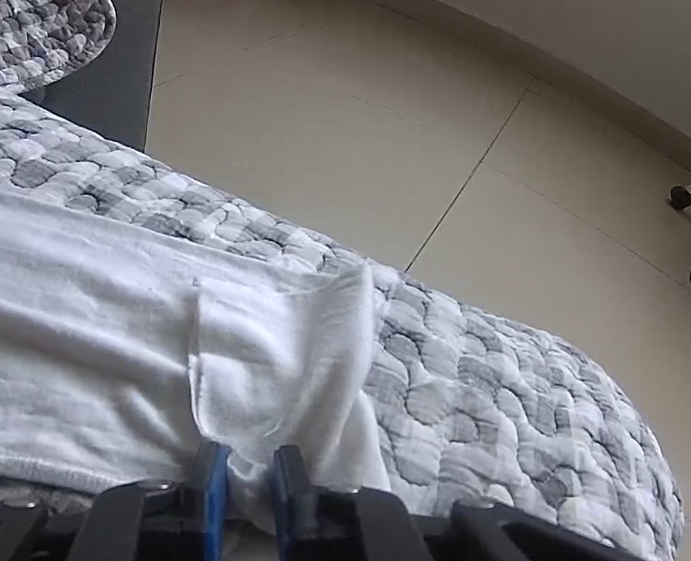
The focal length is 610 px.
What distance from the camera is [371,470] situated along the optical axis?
5.76 inches

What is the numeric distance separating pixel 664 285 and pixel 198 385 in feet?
3.973

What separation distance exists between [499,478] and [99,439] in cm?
12.4

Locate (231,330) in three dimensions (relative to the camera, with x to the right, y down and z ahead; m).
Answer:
(-0.036, 0.016, 0.192)

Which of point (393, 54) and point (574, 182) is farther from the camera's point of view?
point (393, 54)

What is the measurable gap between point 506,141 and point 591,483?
1269 millimetres

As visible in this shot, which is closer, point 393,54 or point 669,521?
point 669,521

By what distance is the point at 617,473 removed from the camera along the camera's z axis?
0.722ft

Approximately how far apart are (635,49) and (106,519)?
6.367 ft

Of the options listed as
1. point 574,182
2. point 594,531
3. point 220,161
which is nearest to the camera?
point 594,531

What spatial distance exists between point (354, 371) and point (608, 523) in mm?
110

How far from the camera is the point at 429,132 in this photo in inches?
50.88

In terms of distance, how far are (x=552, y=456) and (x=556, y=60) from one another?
1.806 m

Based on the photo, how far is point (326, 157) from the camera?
1.097 m

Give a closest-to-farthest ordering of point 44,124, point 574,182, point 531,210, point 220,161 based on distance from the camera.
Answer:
point 44,124
point 220,161
point 531,210
point 574,182

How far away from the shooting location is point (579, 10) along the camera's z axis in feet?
5.367

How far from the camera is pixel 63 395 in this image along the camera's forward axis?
0.163 metres

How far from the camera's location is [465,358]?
0.753ft

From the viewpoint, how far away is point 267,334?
0.195 metres

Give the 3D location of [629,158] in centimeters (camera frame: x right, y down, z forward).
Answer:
(80.4, -34.2, 157.0)

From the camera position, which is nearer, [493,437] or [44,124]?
[493,437]

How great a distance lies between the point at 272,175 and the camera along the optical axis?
1.015m

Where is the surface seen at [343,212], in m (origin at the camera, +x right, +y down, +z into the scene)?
(-0.002, -0.110, 0.991)
